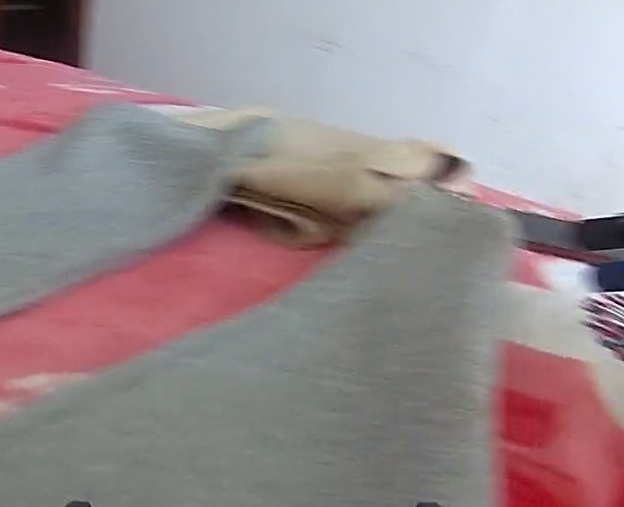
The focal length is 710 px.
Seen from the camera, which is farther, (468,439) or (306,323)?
(306,323)

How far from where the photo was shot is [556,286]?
0.491m

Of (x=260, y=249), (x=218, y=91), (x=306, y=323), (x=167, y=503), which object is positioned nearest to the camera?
(x=167, y=503)

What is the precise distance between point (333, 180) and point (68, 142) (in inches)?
9.14

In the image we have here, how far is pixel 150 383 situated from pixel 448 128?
138.4 centimetres

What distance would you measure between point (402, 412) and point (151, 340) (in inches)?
5.16

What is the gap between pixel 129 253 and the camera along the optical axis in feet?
1.403

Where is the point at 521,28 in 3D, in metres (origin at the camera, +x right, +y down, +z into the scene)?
(0.448, -0.489, 1.436)

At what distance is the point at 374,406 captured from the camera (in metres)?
0.309

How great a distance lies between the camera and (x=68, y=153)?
553 millimetres

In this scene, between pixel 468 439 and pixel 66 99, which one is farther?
pixel 66 99

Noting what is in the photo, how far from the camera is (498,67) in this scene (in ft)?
4.879

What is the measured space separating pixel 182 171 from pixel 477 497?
1.150 ft

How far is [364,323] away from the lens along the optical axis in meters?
0.368

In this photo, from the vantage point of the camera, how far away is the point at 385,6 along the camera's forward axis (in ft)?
5.189

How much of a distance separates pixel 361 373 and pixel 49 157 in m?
0.358

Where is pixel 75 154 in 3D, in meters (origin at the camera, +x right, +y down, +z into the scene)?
(-0.188, -0.083, 0.551)

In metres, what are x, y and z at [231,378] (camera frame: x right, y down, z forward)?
(-0.035, 0.055, 0.311)

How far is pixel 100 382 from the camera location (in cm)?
29.3

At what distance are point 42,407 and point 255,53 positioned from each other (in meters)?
1.637

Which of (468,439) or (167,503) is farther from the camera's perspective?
(468,439)

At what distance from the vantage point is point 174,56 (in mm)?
1948

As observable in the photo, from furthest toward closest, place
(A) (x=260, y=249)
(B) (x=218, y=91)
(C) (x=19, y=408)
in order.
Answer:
(B) (x=218, y=91) → (A) (x=260, y=249) → (C) (x=19, y=408)
